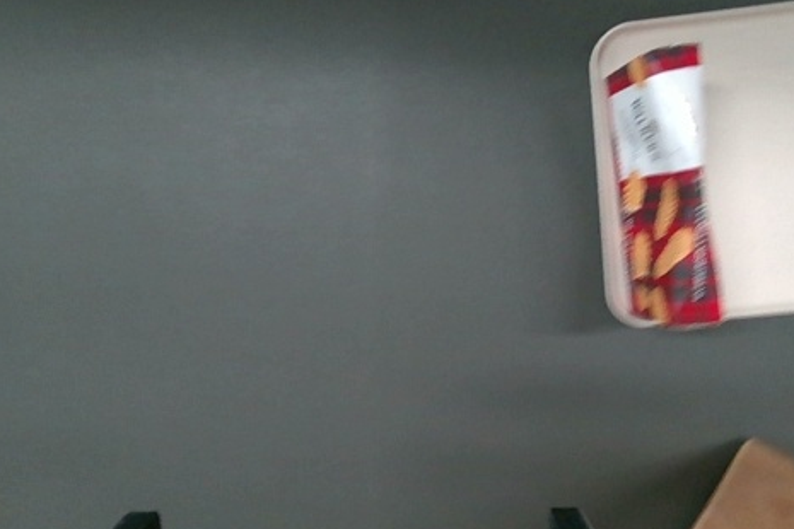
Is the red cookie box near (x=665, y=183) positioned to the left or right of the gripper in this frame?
Right.
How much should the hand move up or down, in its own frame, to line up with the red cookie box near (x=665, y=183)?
Up by 8.6 cm.
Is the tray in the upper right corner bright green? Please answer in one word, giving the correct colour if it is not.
Pinkish-white
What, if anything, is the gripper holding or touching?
Nothing visible.
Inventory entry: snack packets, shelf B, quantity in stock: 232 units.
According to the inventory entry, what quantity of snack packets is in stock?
232 units.
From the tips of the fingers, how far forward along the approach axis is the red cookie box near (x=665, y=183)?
37.5 cm.
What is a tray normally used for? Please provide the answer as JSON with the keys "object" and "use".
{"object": "tray", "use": "holding or carrying items"}
